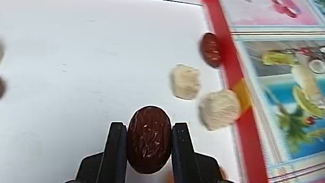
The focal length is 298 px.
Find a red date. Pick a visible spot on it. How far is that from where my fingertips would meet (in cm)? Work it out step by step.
Where the fingertips would meet: pixel (148, 132), depth: about 13.1 cm
Red date: pixel (149, 138), depth: about 11.2 cm
Ahead = object depth - fingertip depth = 11.2 - 13.1 = -1.9 cm
Right of the fingertips: about 0.1 cm
Down from the fingertips: about -0.2 cm
Straight-line distance = sqrt(ahead^2 + right^2 + down^2) = sqrt((-1.9)^2 + 0.1^2 + (-0.2)^2) = 1.9 cm
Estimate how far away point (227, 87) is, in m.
0.215
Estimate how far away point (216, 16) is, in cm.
25.8
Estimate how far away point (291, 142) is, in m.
0.197
